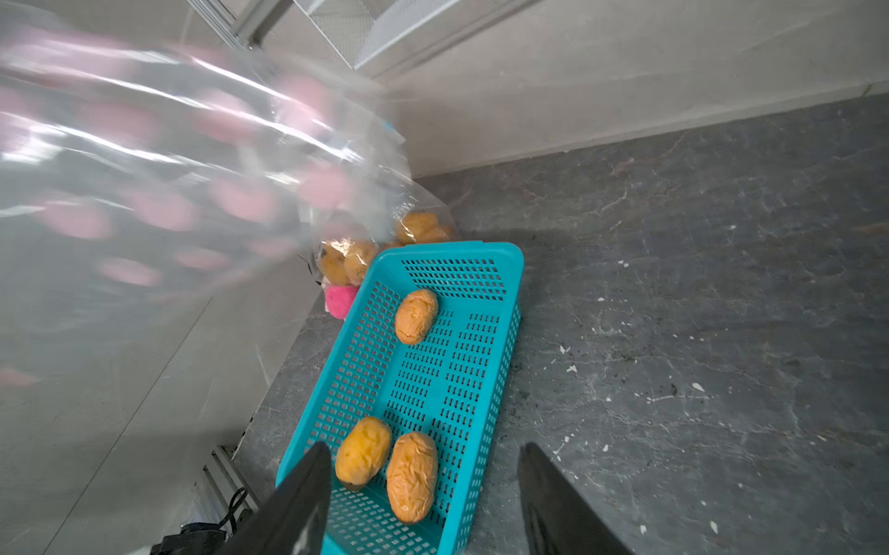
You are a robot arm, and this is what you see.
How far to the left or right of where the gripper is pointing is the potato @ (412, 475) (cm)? Left: 2.0 centimeters
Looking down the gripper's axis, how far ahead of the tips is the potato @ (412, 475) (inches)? 6.4 inches
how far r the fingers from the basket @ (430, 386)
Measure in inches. 14.8 inches
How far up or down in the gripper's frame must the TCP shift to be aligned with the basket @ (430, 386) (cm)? Down: 25.0 centimeters
